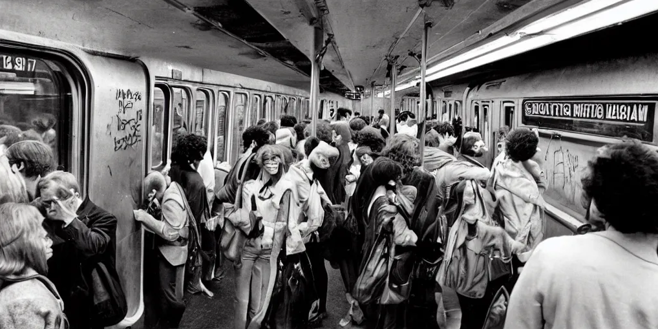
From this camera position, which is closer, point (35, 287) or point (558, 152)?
point (35, 287)

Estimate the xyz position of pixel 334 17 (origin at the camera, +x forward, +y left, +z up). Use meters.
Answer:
(5.73, -0.05, 1.46)

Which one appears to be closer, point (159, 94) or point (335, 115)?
point (159, 94)

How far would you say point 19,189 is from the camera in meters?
2.81

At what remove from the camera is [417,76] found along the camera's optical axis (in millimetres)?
14707

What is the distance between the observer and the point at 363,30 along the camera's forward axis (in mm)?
6667

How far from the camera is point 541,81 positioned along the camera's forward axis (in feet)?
18.1

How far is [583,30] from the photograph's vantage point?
158 inches

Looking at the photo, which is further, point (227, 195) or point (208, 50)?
point (208, 50)

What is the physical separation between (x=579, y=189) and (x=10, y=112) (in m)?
3.88

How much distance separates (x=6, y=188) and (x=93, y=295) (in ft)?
2.47

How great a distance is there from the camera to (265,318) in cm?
408

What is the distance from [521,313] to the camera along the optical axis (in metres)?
1.73

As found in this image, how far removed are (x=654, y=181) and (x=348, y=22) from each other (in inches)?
190

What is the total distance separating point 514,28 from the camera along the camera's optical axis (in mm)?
5318

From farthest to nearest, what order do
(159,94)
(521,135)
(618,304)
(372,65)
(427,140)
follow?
(372,65)
(427,140)
(159,94)
(521,135)
(618,304)

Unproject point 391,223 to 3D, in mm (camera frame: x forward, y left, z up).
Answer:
(3797, -408, -389)

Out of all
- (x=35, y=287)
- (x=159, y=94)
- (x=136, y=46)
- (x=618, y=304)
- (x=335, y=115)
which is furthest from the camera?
(x=335, y=115)

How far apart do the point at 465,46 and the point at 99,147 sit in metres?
5.08

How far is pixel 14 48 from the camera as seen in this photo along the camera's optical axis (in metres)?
2.86

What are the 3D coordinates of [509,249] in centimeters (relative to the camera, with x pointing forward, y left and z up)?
(364, -113, -53)

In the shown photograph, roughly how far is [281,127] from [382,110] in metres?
7.87

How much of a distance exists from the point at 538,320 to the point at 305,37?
16.5ft
